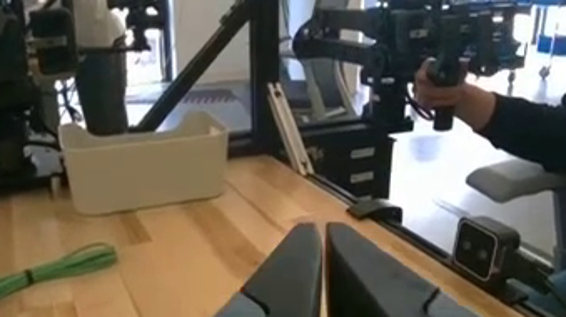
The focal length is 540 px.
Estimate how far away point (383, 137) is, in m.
0.925
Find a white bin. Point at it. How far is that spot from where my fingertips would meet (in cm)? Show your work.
Where the fingertips would meet: at (324, 252), depth ≈ 11.0 cm
White bin: at (134, 171), depth ≈ 61.9 cm
Forward = object depth − fingertip depth = 61.9 − 11.0 = 50.9 cm
Right of the fingertips ≈ -17.0 cm
Down from the fingertips ≈ -0.4 cm
Distance = √(forward² + right² + down²) = √(50.9² + (-17.0)² + (-0.4)²) = 53.7 cm
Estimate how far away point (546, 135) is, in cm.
75.8
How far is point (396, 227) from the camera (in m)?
0.582
